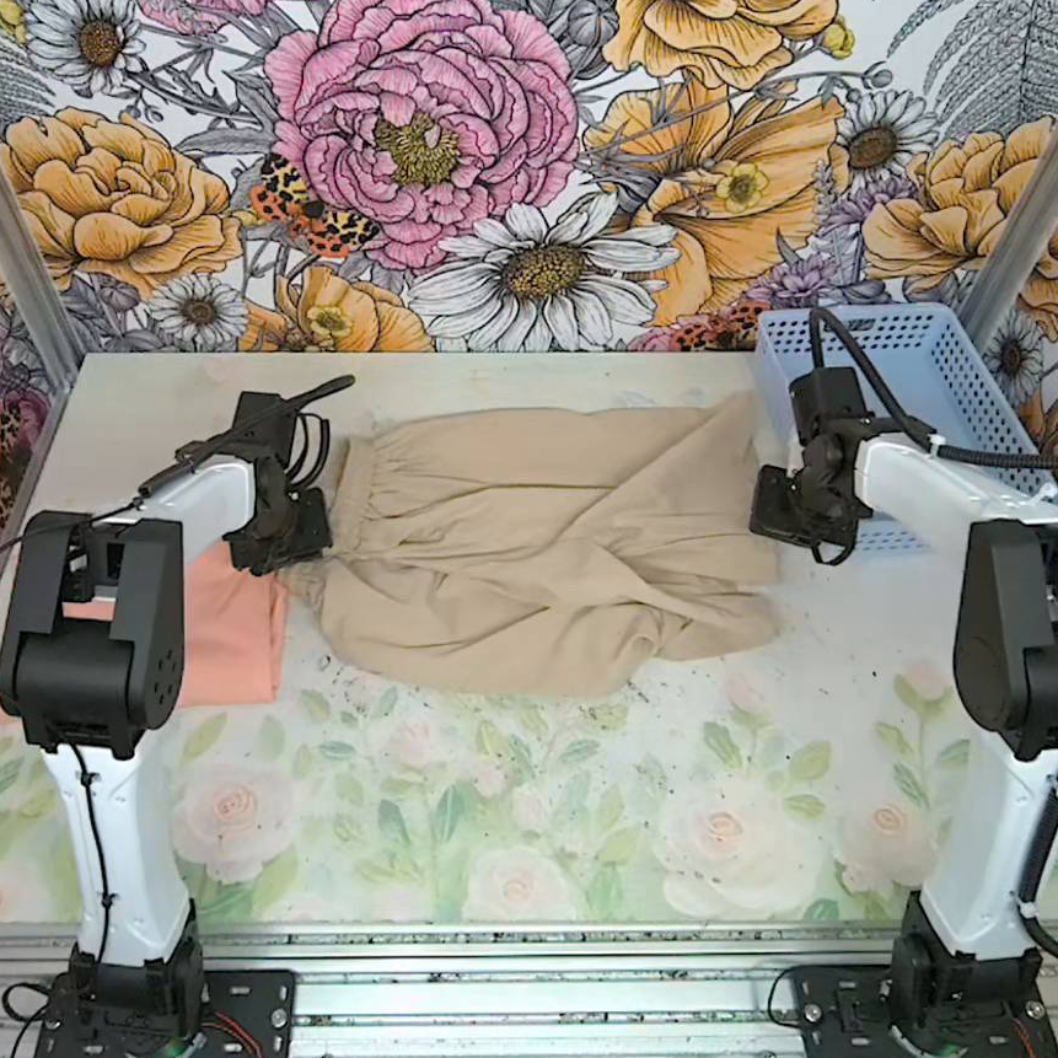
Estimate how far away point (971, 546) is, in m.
0.572
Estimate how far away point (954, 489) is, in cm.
63.7
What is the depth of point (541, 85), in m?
0.988
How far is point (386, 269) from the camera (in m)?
1.175
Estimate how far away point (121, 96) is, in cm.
99.0
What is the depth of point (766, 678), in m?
0.953
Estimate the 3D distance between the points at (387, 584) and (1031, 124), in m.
0.861
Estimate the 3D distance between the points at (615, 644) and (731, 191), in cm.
54.1
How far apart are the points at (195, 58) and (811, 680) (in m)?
0.899
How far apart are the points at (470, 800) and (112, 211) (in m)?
0.777
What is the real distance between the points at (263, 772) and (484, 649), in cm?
24.3
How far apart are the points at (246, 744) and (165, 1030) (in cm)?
26.1
